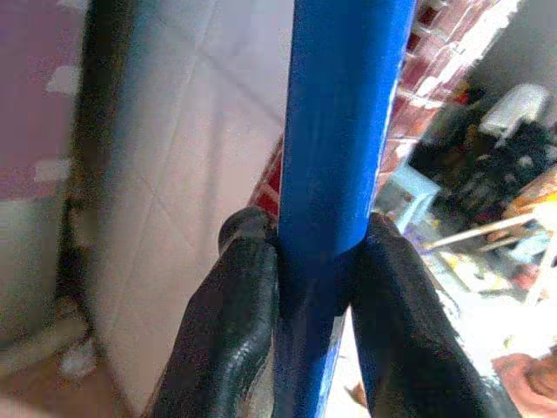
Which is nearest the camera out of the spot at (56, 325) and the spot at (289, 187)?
The spot at (289, 187)
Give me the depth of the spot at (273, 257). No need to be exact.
73 millimetres
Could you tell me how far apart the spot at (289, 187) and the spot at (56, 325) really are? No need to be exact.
910 millimetres
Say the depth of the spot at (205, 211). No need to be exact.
472 millimetres
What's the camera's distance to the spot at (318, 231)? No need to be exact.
73 millimetres
